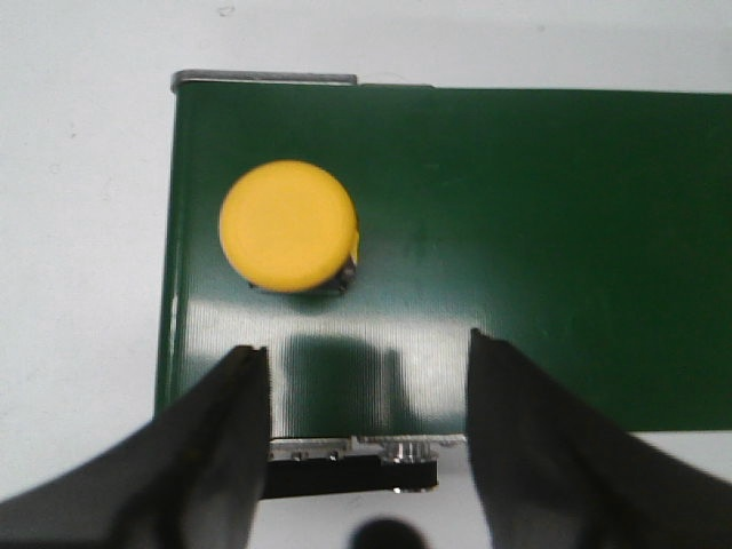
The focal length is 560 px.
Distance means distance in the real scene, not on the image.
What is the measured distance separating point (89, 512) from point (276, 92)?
0.204 meters

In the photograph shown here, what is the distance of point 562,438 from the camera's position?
8.0 cm

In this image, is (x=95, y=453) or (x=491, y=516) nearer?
(x=491, y=516)

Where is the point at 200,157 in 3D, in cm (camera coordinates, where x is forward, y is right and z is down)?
(23.5, -6.9, -3.8)

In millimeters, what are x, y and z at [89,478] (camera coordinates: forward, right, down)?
(69, -34, 28)

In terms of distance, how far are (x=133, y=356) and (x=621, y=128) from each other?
25.6cm

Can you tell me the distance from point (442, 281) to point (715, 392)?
0.386 ft

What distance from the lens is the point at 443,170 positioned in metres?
0.239

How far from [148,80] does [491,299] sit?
22.2 centimetres

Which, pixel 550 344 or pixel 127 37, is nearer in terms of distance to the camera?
pixel 550 344

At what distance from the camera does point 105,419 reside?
0.282m

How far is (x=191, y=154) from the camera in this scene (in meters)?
0.235

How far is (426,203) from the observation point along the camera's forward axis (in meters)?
0.237

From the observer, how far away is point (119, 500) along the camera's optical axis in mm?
64

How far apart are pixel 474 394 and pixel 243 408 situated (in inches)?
1.97

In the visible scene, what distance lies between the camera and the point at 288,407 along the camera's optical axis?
220mm

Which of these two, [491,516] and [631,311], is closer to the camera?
[491,516]

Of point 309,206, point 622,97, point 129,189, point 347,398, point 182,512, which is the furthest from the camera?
point 129,189

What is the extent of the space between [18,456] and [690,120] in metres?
0.351

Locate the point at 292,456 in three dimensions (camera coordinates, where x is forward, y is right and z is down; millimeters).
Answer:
(234, -31, 86)

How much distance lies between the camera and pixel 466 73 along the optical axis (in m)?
0.320

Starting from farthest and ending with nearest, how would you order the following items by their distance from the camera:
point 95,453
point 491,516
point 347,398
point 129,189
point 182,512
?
point 129,189, point 95,453, point 347,398, point 491,516, point 182,512

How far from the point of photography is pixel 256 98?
24.0 centimetres
